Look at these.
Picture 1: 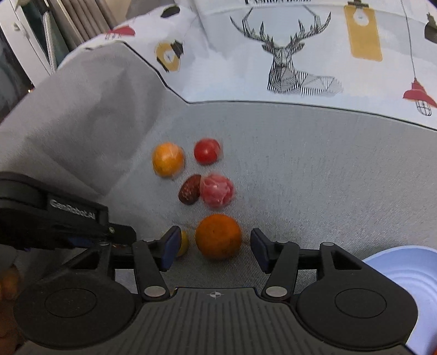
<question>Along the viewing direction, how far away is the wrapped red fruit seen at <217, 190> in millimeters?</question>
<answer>Roughly 185 millimeters.</answer>
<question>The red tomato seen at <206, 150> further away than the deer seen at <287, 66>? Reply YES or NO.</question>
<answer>NO</answer>
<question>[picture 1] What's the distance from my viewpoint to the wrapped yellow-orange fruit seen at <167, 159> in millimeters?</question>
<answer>Somewhere near 223 millimeters.</answer>
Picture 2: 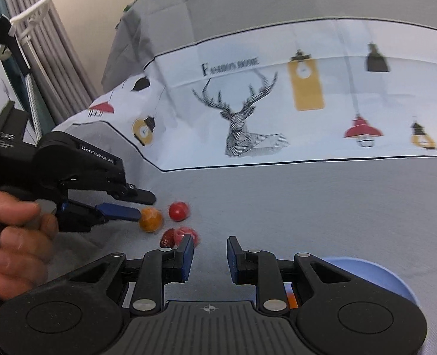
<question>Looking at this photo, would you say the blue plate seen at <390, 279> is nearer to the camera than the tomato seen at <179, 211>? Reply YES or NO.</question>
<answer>YES</answer>
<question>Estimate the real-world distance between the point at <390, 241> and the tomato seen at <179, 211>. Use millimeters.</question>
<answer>Roughly 295 millimeters in a straight line.</answer>
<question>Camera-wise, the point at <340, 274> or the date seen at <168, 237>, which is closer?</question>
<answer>The point at <340, 274> sits closer.</answer>
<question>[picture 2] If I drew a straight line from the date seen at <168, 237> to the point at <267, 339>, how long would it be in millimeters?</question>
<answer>Estimated: 266 millimeters.</answer>
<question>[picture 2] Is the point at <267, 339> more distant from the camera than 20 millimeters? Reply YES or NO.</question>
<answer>YES</answer>
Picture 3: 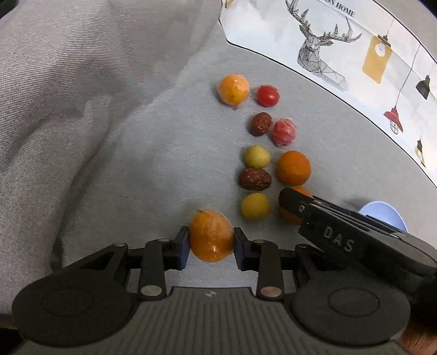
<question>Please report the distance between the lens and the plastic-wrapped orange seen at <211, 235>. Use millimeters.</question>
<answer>130 millimeters.</answer>
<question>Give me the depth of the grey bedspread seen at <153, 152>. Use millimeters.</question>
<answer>The grey bedspread seen at <153, 152> sits about 196 millimeters away.</answer>
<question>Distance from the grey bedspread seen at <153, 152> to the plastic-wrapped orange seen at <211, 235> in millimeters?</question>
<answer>~109 millimeters</answer>
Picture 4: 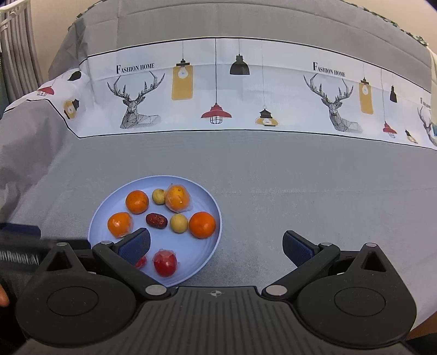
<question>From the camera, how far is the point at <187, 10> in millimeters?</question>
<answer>The camera is 445 millimeters from the point at <187, 10>.</answer>
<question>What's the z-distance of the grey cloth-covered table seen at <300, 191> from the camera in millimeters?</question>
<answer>It's roughly 344 millimeters from the lens.</answer>
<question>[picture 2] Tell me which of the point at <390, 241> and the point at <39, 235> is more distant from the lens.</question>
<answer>Probably the point at <390, 241>.</answer>
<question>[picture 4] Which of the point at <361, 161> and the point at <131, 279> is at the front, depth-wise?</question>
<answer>That would be the point at <131, 279>.</answer>
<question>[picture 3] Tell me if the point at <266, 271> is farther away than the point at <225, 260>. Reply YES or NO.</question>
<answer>NO</answer>
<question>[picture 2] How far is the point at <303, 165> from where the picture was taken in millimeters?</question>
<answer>Maybe 348 millimeters.</answer>
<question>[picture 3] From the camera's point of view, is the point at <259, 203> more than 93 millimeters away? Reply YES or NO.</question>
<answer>YES</answer>
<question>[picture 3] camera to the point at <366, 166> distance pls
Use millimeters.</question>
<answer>252 millimeters, roughly.</answer>
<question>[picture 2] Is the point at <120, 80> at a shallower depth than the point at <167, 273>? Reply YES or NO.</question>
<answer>NO</answer>
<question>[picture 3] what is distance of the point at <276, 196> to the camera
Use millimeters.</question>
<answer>Roughly 205 millimeters from the viewpoint.</answer>
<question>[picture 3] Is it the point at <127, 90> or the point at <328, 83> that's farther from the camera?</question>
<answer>The point at <328, 83>, I'd say.</answer>
